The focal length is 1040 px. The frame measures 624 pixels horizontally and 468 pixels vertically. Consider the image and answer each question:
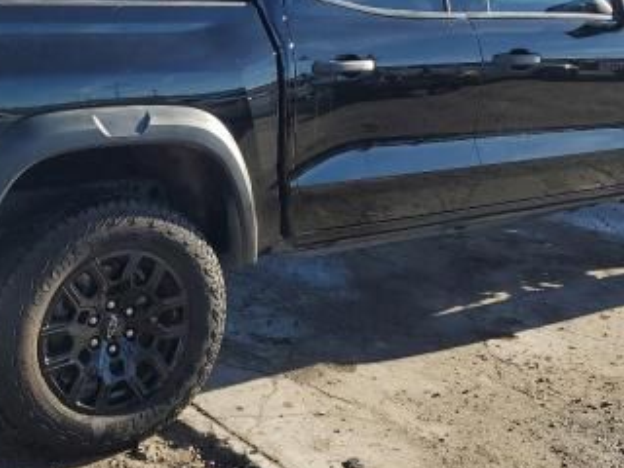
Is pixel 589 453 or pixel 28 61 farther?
pixel 589 453

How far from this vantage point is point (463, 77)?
437cm

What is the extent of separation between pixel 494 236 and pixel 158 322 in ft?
11.5

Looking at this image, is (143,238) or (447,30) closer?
(143,238)

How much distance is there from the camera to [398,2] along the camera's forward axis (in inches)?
166

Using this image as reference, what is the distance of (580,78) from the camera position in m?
4.93

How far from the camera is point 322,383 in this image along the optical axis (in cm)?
424

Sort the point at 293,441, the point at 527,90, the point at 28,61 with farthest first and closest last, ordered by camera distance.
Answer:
the point at 527,90
the point at 293,441
the point at 28,61

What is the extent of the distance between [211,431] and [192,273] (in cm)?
60

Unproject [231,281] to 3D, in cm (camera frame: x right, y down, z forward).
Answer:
(-43, 25, 546)

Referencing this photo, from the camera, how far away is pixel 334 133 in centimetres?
396

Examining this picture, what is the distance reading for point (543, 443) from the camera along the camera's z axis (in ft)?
12.5

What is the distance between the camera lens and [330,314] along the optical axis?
5.08m

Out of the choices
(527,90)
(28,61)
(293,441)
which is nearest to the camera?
(28,61)

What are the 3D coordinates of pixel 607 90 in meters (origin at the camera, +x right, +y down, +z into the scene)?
(1.42, -0.69, 5.09)

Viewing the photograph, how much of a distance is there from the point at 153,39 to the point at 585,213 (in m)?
4.67

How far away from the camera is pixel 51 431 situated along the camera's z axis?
3343 millimetres

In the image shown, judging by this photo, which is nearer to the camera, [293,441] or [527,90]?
[293,441]

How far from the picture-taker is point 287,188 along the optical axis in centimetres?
388

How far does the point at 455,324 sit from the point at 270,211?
1.52m

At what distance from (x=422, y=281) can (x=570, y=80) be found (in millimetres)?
1382

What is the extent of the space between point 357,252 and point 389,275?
1.44 ft

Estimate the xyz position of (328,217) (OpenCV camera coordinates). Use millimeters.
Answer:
(63, -66, 4057)
